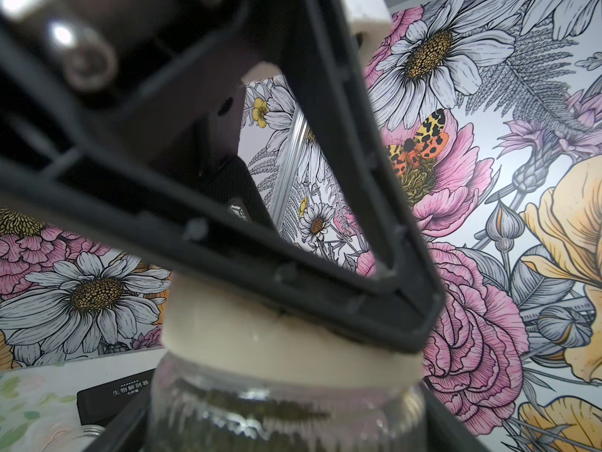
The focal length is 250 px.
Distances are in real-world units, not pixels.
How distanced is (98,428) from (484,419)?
0.55 m

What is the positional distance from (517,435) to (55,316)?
0.88 meters

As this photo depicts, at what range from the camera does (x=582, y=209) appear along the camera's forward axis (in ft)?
1.23

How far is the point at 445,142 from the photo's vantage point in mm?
513

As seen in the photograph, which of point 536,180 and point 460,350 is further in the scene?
point 460,350

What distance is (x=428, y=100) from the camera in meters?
0.55

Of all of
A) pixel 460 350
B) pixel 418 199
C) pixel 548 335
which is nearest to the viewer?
pixel 548 335

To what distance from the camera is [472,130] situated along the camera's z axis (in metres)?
0.48

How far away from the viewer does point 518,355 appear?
0.40m

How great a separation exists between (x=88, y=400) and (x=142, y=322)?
0.708ft

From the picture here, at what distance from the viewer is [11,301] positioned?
0.47m

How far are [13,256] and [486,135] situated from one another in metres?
0.91

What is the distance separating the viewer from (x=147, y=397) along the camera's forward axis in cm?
8.2

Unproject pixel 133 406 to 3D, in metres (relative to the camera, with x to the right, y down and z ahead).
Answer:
(-0.053, 0.054, 0.075)

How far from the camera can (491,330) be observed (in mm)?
422

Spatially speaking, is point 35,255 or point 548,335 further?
point 35,255

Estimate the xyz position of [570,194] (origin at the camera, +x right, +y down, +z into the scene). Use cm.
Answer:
(38.0, -4.1, 38.5)
